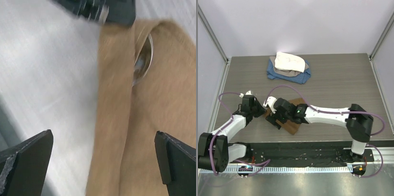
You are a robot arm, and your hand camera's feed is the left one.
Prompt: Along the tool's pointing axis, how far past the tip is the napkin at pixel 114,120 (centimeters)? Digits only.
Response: 6.4

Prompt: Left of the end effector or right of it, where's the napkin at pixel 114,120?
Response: right

